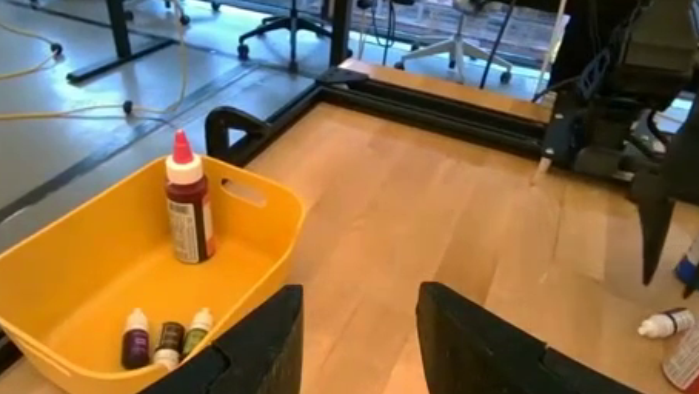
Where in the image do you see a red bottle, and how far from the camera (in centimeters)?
(188, 216), 39.9 centimeters

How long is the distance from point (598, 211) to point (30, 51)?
3.338 meters

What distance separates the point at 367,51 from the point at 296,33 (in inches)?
19.79

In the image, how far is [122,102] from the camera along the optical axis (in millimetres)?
2493

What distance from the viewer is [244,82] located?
280.1 cm

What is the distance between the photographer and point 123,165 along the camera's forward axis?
2048 millimetres

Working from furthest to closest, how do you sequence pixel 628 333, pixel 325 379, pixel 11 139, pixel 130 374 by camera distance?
pixel 11 139, pixel 628 333, pixel 325 379, pixel 130 374

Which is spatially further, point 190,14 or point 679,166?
point 190,14

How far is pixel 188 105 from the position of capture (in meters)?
2.539

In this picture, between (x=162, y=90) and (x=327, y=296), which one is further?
(x=162, y=90)

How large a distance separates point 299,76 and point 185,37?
0.951m

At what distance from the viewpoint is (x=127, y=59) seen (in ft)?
9.627

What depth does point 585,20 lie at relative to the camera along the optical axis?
84.4 centimetres

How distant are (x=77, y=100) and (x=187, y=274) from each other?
246.3cm

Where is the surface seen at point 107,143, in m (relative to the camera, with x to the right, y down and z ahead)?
(-1.085, -0.238, 2.170)

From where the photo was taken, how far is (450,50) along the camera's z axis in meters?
3.016

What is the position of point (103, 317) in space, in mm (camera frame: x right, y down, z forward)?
(-189, 93, 367)

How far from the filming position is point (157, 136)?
2.259m
